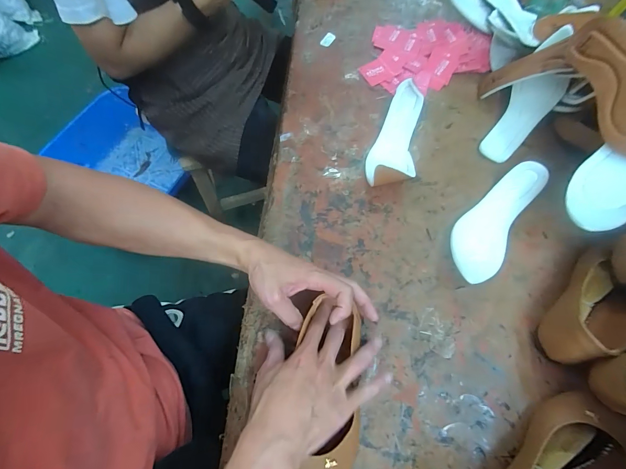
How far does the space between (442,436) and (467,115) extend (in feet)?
1.724

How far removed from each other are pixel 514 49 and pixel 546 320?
0.536 m

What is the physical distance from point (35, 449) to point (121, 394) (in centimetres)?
12.8

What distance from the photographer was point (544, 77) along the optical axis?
54.0 centimetres

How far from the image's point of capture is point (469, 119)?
583 millimetres

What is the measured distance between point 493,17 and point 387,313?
63.2 cm

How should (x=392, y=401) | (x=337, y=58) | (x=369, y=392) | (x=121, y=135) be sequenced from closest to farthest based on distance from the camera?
(x=369, y=392) < (x=392, y=401) < (x=337, y=58) < (x=121, y=135)

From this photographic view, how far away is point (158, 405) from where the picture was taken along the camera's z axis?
41.6 centimetres

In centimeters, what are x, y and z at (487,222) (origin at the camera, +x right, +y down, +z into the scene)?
(27.1, -1.8, 49.0)

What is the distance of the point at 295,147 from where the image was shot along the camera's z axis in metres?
0.545

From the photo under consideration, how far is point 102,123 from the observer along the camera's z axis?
1.408 m

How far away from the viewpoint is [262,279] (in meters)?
0.368

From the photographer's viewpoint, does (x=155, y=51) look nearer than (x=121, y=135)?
Yes

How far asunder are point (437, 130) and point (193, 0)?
1.468 ft

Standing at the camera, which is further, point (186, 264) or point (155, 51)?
point (186, 264)

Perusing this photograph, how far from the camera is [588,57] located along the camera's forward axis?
1.498 feet

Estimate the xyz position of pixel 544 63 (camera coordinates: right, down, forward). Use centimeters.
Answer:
(38.6, -28.5, 52.7)

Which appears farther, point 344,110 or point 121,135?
point 121,135

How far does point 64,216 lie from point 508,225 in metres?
0.586

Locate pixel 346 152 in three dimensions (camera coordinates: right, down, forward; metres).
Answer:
(0.057, -0.141, 0.545)

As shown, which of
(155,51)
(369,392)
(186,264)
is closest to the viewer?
(369,392)

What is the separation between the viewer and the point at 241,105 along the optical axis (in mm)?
675

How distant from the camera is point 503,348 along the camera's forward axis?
0.419 metres
